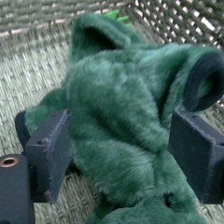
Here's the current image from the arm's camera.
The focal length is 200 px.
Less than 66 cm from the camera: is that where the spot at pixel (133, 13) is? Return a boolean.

True

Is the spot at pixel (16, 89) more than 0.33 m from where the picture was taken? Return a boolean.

False

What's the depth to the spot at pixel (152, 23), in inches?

Approximately 10.5 in.

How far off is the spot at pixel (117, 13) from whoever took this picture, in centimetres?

About 28.3 cm.

